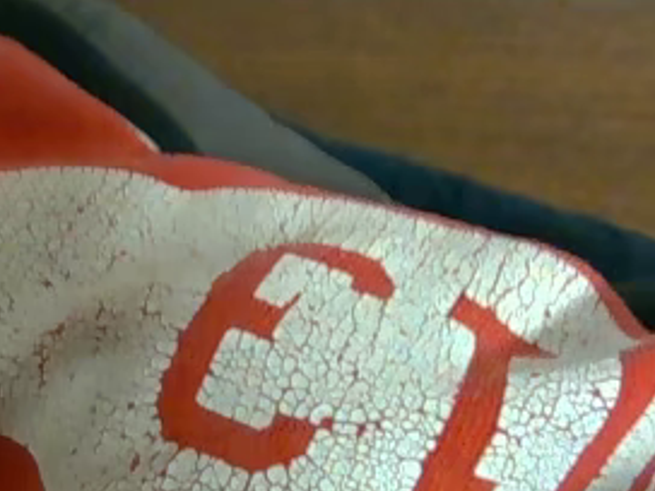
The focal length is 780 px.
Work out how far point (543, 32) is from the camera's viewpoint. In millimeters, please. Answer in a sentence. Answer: In this image, the depth of point (543, 32) is roughly 244 millimeters.
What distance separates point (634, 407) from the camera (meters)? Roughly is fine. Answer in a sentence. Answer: Relative to the camera, point (634, 407) sits at a depth of 0.08 meters.
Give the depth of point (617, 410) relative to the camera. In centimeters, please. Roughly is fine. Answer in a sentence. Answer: Point (617, 410) lies at roughly 8 centimeters from the camera.
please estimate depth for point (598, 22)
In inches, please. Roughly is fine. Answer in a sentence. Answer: Along the camera's viewing axis, point (598, 22) is 10 inches out.
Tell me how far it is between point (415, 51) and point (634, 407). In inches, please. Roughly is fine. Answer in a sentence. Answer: The real-world distance between point (415, 51) and point (634, 407) is approximately 7 inches.
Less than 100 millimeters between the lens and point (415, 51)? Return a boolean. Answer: false
